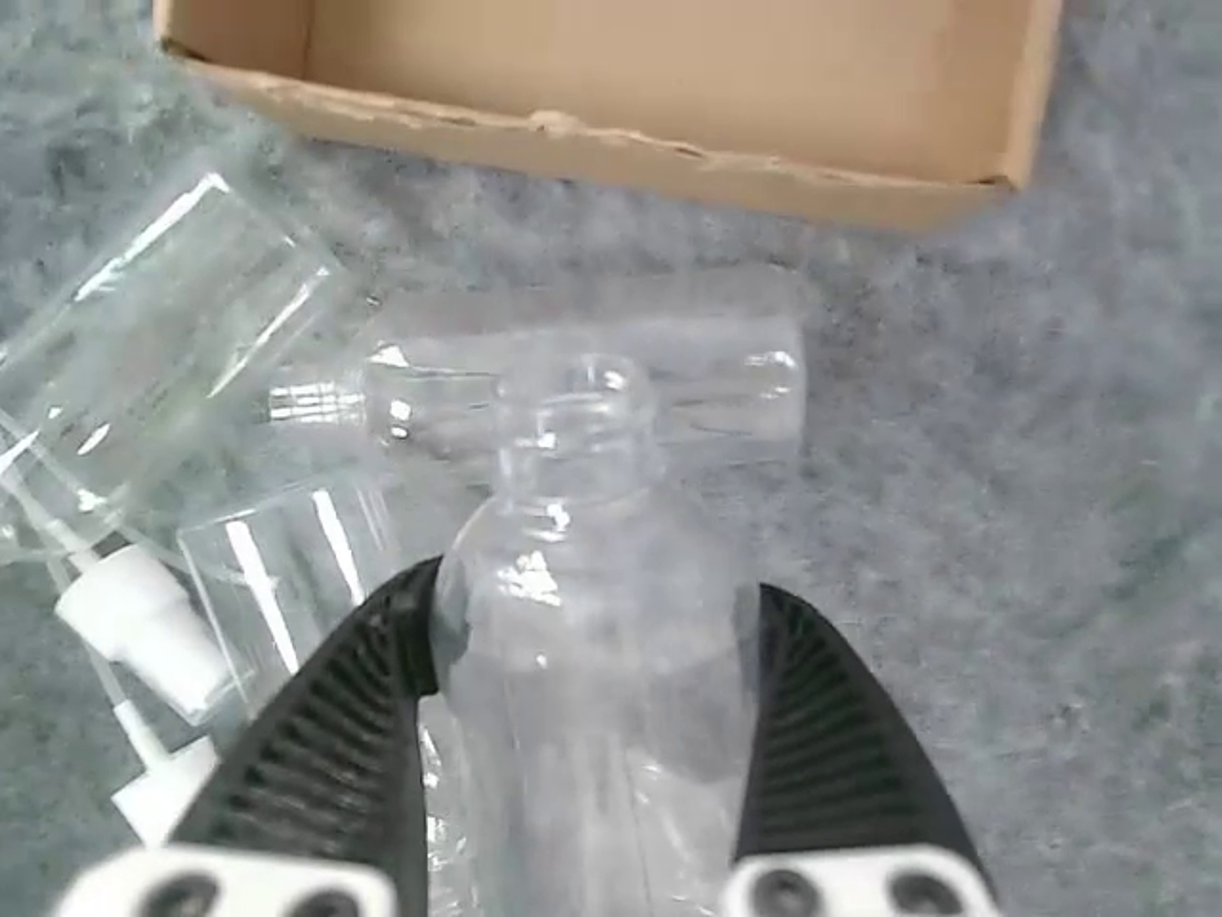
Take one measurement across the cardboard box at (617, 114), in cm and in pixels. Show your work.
True size ~ 15.4 cm
Endpoints: (268, 114), (1041, 114)
Apparent size = 1041 - 268 = 773 px
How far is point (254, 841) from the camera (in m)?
0.08
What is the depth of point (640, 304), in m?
0.21
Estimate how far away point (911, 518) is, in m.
0.21
